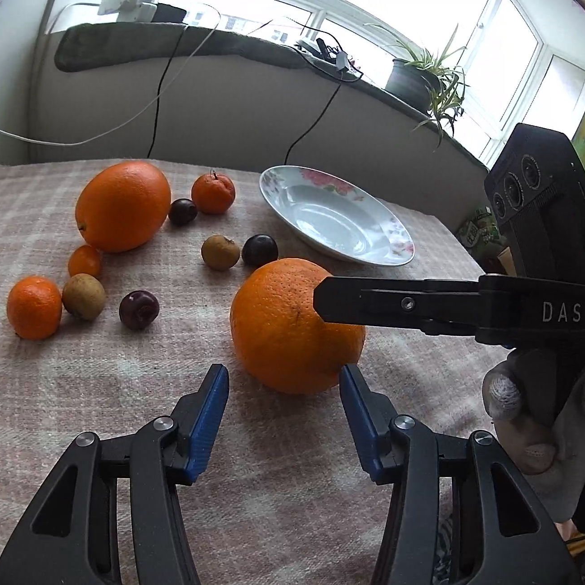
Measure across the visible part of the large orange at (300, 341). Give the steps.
True size: about 6.8 cm
Edge pixels: (255, 271), (330, 387)
Apparent size = sqrt((330 - 255)^2 + (387 - 271)^2) = 138 px
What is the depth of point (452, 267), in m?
0.378
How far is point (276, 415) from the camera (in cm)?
14.0
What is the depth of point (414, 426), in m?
0.072
